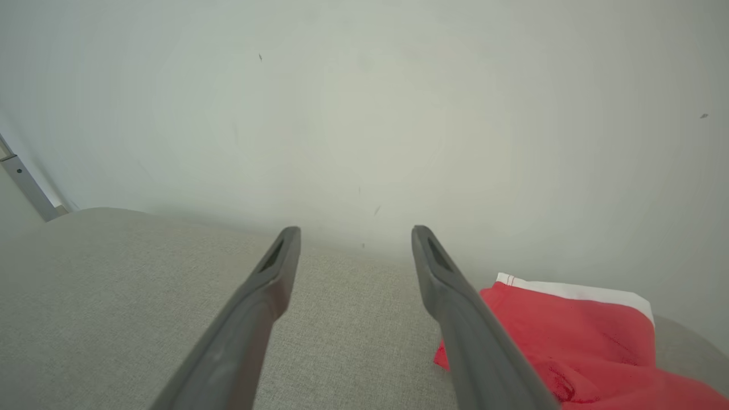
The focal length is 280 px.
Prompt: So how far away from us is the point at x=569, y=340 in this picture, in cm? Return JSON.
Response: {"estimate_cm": 22.1}

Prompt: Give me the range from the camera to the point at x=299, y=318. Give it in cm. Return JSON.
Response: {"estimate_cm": 30.5}

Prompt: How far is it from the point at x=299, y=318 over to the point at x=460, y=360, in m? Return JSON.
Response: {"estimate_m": 0.272}

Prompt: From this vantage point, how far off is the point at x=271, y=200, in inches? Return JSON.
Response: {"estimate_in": 22.0}

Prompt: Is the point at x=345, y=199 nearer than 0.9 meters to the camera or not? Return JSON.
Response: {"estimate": true}

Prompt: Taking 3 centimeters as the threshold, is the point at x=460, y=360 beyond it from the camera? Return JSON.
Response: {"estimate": true}

